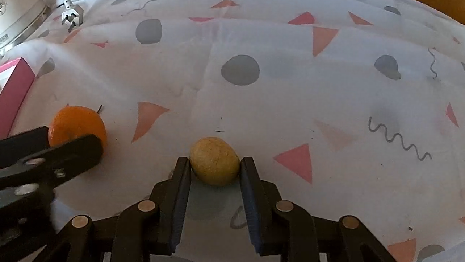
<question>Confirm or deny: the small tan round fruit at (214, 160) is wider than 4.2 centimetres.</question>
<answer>no</answer>
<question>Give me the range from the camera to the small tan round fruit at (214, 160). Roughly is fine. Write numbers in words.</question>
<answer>eleven centimetres</answer>
